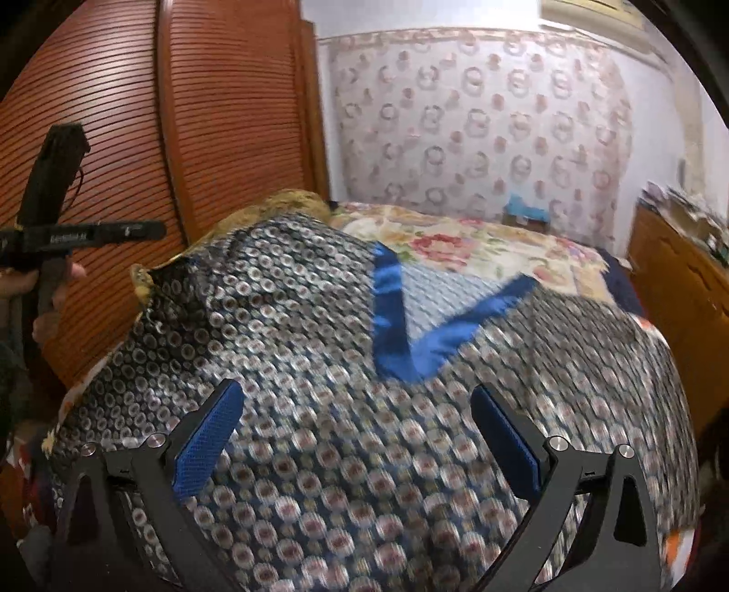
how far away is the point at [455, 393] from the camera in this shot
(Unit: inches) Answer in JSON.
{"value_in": 8.1}
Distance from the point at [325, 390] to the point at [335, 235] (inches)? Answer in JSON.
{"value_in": 9.2}
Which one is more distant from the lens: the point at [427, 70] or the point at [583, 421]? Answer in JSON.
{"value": "point at [427, 70]"}
